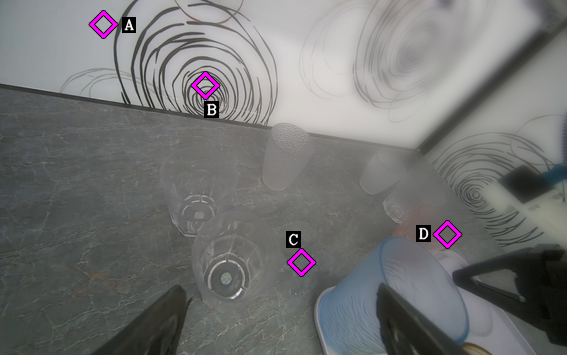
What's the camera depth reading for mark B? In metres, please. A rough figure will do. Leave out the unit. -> 0.43
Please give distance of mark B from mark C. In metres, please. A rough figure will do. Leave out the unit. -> 0.38
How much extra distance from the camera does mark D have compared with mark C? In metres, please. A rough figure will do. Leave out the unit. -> 0.05
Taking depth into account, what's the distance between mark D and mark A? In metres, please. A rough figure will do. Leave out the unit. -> 0.68
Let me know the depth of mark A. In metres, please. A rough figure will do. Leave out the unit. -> 0.32
